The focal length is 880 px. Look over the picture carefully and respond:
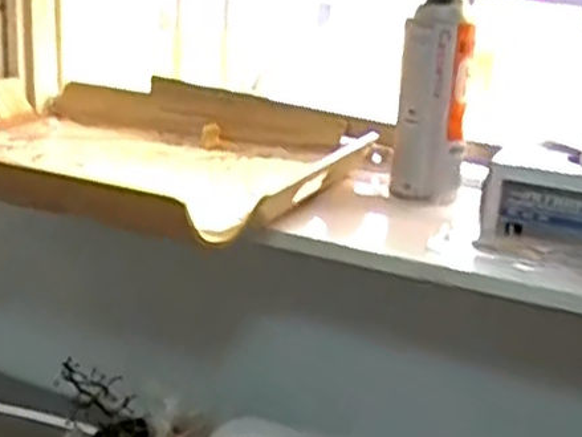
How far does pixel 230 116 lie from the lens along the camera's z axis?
92.0cm

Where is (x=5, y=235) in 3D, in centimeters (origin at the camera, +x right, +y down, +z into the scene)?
(-30.8, 1.9, 94.3)

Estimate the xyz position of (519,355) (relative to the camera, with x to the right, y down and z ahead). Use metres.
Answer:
(0.183, 0.109, 0.713)

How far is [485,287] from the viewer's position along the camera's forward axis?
63.5 centimetres

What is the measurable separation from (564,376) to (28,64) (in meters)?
0.643

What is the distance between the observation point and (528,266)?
2.096ft

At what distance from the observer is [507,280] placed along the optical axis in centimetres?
62.4

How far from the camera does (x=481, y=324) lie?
0.693 meters

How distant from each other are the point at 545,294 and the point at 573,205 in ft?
0.308

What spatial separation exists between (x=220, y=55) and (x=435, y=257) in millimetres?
594

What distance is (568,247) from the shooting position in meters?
0.678

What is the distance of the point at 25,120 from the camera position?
956 mm

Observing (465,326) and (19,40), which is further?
(19,40)

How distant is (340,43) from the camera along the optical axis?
3.124 ft

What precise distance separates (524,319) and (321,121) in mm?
304

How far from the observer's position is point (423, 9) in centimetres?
73.6

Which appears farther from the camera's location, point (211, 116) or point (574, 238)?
point (211, 116)

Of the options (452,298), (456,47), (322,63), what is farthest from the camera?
(322,63)

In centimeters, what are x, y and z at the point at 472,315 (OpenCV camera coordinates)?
(14.0, 7.4, 68.3)

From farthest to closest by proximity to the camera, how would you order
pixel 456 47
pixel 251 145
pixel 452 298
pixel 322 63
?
pixel 322 63
pixel 251 145
pixel 456 47
pixel 452 298

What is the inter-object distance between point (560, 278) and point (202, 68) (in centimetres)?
70.5

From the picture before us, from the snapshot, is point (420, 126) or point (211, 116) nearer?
point (420, 126)

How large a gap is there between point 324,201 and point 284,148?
0.105 m
